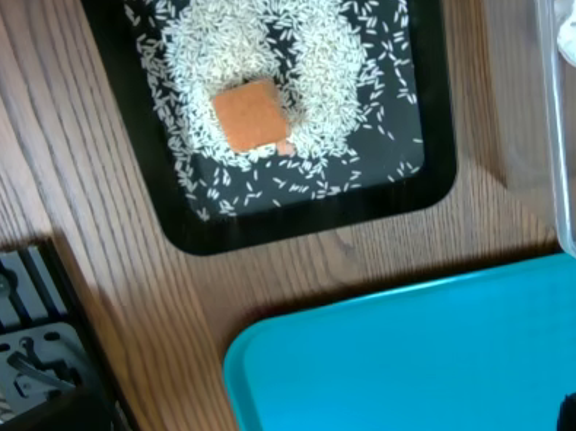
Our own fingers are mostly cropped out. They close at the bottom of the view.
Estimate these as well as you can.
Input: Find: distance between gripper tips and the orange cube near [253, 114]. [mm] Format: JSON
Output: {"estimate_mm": 221}
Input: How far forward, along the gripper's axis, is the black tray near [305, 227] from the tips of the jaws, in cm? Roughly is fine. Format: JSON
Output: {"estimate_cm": 22}
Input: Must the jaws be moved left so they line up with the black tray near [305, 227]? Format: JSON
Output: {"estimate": true}
